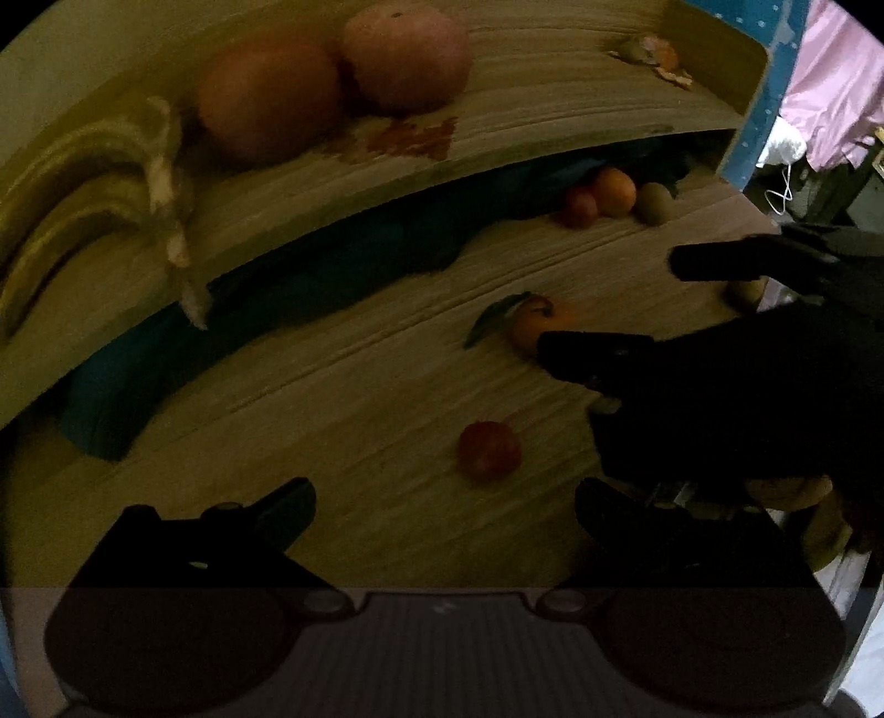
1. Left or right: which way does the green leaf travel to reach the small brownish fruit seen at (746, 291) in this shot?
Right
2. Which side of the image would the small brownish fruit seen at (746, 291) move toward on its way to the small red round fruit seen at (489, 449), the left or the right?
Left
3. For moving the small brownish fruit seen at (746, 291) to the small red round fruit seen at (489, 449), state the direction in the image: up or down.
Down
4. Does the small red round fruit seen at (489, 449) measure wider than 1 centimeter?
Yes
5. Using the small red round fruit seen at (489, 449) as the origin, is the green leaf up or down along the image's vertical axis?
Up
